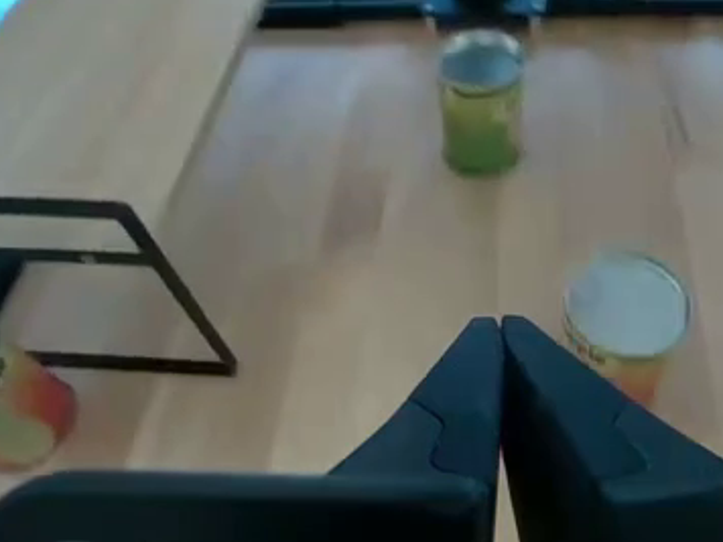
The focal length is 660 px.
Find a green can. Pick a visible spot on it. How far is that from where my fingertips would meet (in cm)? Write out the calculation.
Where the fingertips would meet: at (493, 344), depth ≈ 11.0 cm
Green can: at (482, 59), depth ≈ 50.8 cm
Ahead = object depth - fingertip depth = 50.8 - 11.0 = 39.8 cm
Right of the fingertips ≈ 2.9 cm
Down from the fingertips ≈ -15.0 cm
Straight-line distance = √(ahead² + right² + down²) = √(39.8² + 2.9² + (-15.0)²) = 42.6 cm
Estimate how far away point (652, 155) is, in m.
0.554
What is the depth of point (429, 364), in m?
0.451
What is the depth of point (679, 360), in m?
0.439
